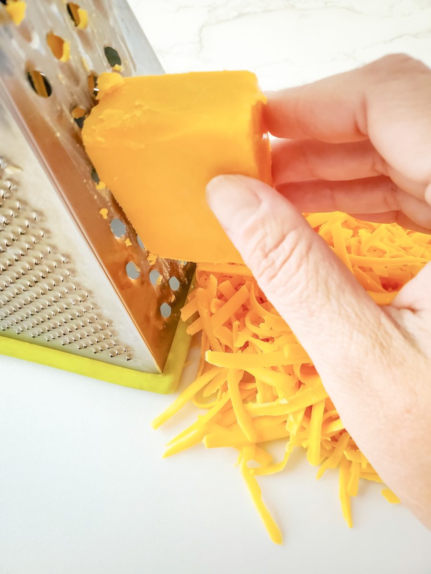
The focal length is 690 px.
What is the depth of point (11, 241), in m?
0.240
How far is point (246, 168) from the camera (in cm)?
21.6
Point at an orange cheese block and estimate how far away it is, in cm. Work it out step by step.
Position in the image: (177, 154)
Opposite edges: (175, 74), (179, 259)
Size in pixels = sqrt((179 - 175)^2 + (259 - 74)^2) = 185 px
Physical size: about 5.7 cm
Distance = focal length * physical size / size in pixels = 690 * 5.7 / 185 = 21.3 cm
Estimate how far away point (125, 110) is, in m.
0.211
